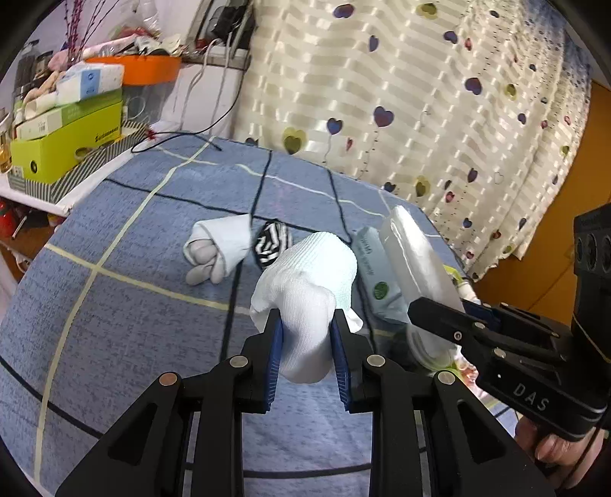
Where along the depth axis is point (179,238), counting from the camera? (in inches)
Around 9.3 in

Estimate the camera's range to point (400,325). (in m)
Around 0.261 m

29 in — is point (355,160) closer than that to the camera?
Yes

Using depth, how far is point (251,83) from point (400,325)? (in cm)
Around 52.7 cm

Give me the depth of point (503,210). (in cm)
Around 64.8 cm

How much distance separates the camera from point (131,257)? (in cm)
Around 19.4 cm

